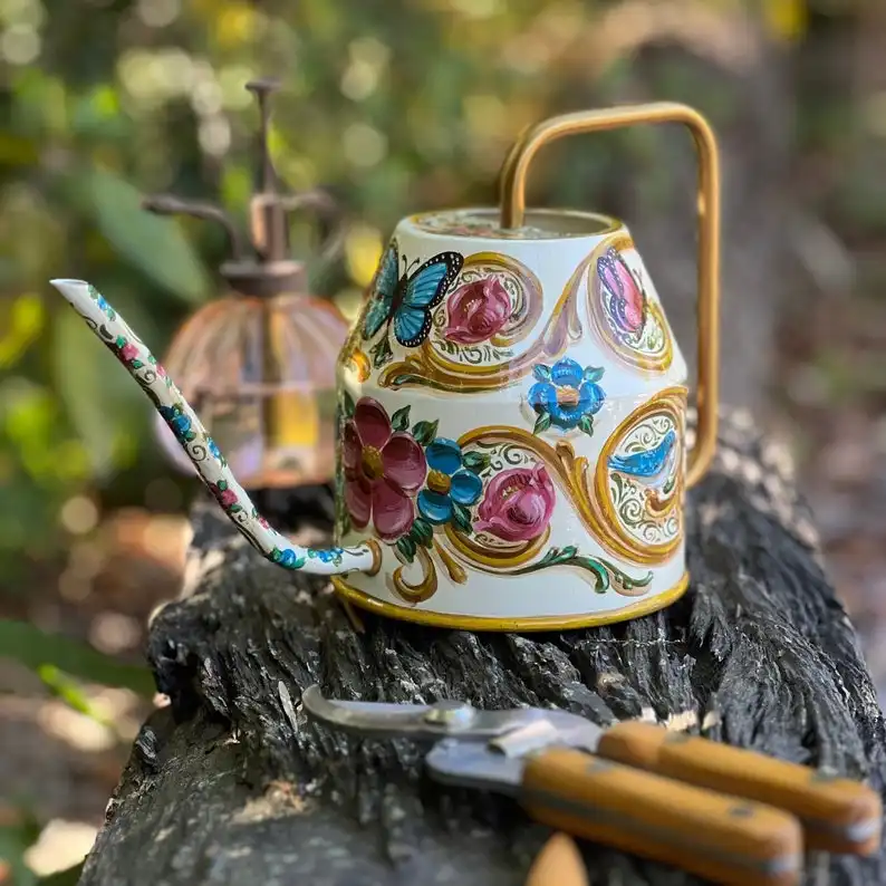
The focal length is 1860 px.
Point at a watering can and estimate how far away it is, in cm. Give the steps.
Position in the image: (499, 411)
Endpoints: (271, 558), (718, 272)
Span in the image = √((718 - 271)² + (558 - 272)²) = 531 px
Actual span ≈ 20.2 cm
Depth = focal length × actual span / span in the image = 1860 × 20.2 / 531 = 70.8 cm
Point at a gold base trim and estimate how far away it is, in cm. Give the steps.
Position in the image: (507, 623)
Endpoints: (336, 593), (677, 599)
Span in the image = √((677 - 336)² + (599 - 593)²) = 341 px
Actual span ≈ 13.3 cm
Depth = focal length × actual span / span in the image = 1860 × 13.3 / 341 = 72.5 cm
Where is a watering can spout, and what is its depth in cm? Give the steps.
Position in the image: (205, 444)
Endpoints: (56, 279), (324, 574)
Span in the image = √((324 - 56)² + (574 - 279)²) = 399 px
Actual span ≈ 14.5 cm
Depth = focal length × actual span / span in the image = 1860 × 14.5 / 399 = 67.6 cm
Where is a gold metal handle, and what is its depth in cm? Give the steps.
Position in the image: (705, 236)
Endpoints: (591, 112), (709, 466)
Span in the image = √((709 - 591)² + (466 - 112)²) = 373 px
Actual span ≈ 15.5 cm
Depth = focal length × actual span / span in the image = 1860 × 15.5 / 373 = 77.3 cm
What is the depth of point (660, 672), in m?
0.693
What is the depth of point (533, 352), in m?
0.695
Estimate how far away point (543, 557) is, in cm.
70.7
